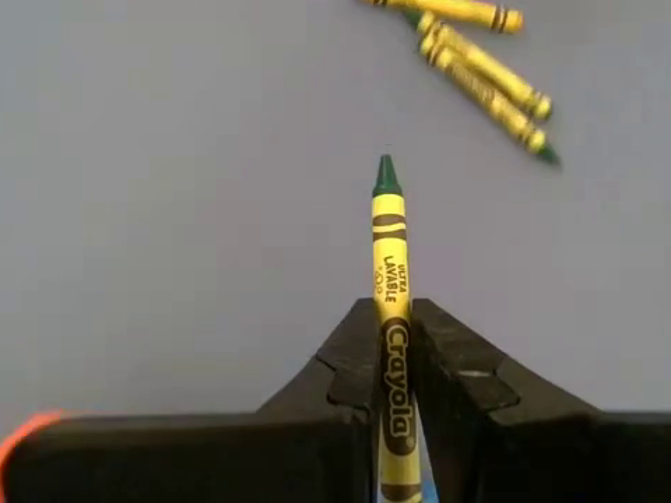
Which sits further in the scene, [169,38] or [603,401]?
[169,38]

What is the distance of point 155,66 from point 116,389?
0.506 ft

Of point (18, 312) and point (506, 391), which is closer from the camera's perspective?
point (506, 391)

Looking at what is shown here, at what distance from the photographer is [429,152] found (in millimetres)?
220

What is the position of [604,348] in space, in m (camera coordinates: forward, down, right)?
(0.209, 0.046, 0.126)

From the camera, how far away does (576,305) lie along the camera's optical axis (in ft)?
0.693

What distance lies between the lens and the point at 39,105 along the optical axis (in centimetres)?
22.2

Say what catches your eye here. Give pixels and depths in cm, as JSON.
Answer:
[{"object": "yellow crayon", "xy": [390, 308], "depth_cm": 9.8}]

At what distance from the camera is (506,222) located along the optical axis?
0.216 metres

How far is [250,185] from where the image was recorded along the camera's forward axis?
217mm

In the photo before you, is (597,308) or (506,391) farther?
(597,308)

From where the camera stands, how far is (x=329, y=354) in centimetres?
7.6

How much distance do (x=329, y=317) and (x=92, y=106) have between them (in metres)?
0.153

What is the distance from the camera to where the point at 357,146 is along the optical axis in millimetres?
220

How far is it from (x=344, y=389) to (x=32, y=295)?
201mm

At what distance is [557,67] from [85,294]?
0.254m

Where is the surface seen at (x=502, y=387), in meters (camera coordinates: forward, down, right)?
(0.064, 0.019, 0.024)

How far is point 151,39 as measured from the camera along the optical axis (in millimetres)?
227
